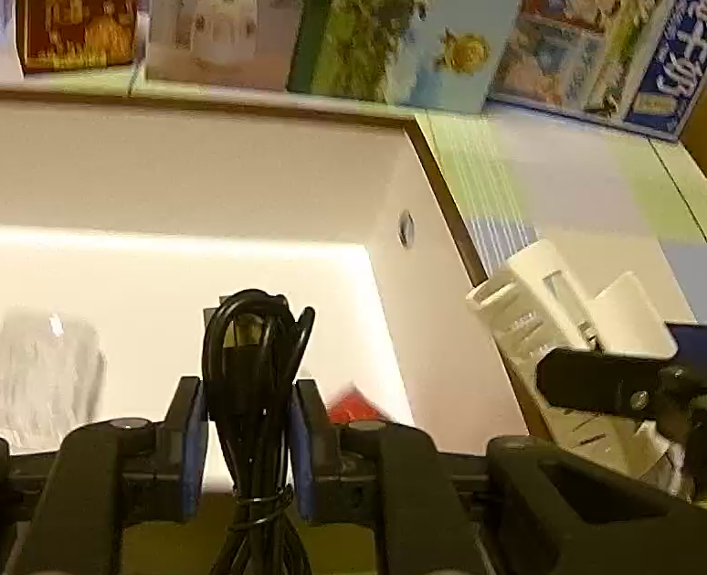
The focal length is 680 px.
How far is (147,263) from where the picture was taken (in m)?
0.439

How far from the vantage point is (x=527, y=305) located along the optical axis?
21.5cm

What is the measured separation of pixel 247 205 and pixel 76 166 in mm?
117

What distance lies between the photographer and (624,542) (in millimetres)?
69

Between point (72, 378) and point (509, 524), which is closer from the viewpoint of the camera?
point (509, 524)

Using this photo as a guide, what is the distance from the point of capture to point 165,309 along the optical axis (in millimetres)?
419

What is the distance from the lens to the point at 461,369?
1.174 ft

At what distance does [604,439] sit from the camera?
0.204 m

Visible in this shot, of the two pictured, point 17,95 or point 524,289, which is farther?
point 17,95

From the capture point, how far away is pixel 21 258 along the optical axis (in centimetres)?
41.2

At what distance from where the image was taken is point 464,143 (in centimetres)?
64.8

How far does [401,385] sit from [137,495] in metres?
0.340

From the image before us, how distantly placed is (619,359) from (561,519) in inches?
4.93

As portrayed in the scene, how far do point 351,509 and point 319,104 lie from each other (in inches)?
22.55

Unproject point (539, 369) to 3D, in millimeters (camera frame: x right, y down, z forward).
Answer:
(60, 27, 211)

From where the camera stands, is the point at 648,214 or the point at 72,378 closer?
the point at 72,378

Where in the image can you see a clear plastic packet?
(44, 379)

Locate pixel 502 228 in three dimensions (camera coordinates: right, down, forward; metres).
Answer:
(0.128, -0.048, 0.569)
